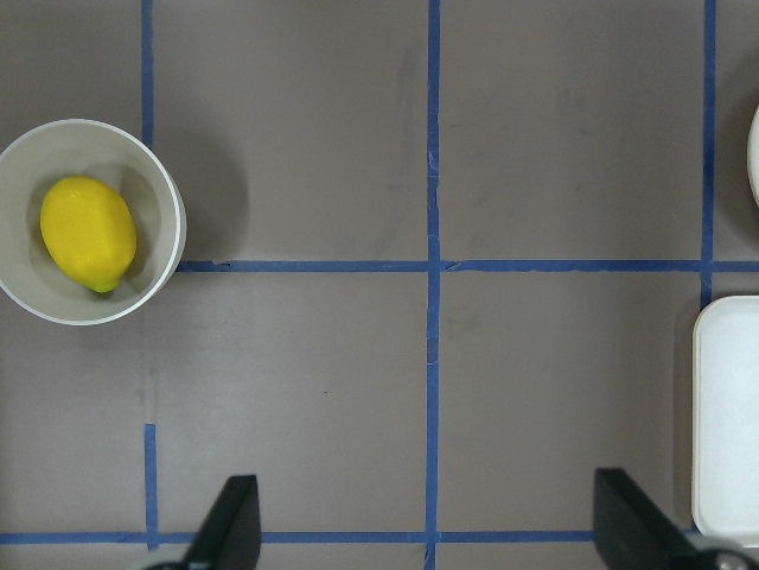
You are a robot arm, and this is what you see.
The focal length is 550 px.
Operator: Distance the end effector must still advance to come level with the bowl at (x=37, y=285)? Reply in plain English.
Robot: The bowl at (x=37, y=285) lies ahead of the gripper tips, along the gripper axis, by 0.270 metres.
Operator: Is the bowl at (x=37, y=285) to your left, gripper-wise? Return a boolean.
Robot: True
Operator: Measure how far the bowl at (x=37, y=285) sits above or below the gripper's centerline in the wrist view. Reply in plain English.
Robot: In the end effector frame, the vertical misalignment between the approach axis and the bowl at (x=37, y=285) is 0.030 metres up.
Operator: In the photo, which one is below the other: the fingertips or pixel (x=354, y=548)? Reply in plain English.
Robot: In the photo, pixel (x=354, y=548) is below the fingertips.
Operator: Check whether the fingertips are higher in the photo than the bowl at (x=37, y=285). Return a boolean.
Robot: False.
